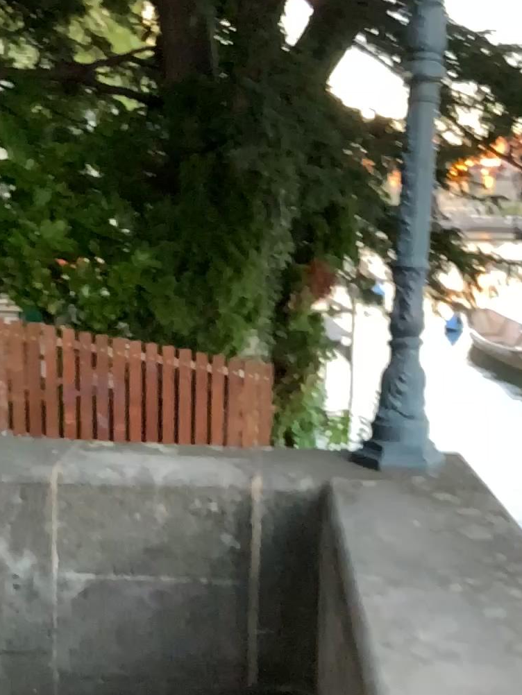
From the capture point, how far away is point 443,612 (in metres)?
1.97

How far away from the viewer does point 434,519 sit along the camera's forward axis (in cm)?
257

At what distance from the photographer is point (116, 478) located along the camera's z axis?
2990 mm

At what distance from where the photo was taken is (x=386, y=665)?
174 cm

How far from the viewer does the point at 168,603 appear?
2995 millimetres

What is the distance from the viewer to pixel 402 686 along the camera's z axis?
65.0 inches

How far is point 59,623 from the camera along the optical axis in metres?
3.00

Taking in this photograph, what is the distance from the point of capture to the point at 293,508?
9.57 ft
